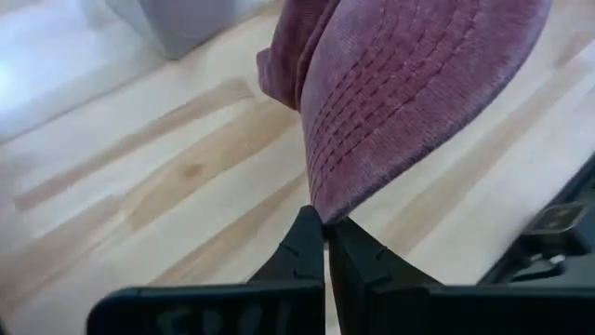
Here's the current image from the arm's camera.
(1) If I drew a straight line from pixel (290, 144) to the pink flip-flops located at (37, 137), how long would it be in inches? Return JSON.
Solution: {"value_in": null}
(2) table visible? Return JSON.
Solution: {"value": true}
